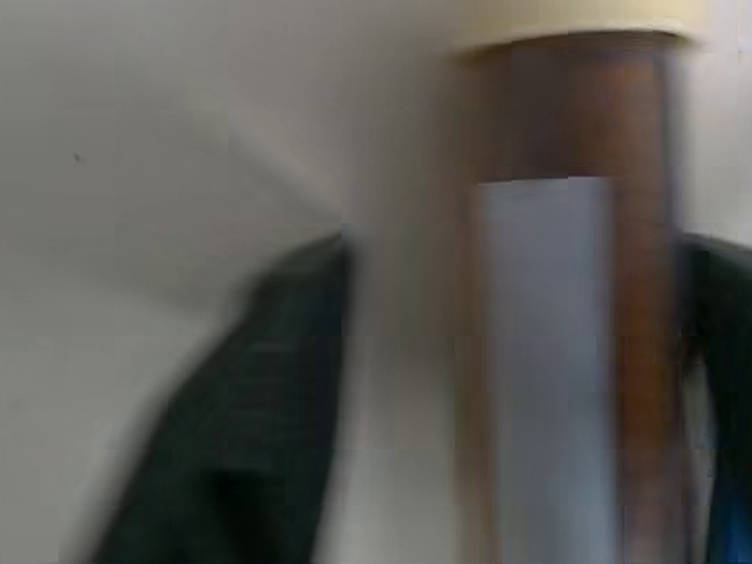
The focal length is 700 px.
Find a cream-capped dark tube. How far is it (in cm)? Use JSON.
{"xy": [574, 25], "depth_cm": 8.5}
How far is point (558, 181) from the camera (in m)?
0.089
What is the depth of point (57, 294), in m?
0.095
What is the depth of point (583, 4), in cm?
8.5
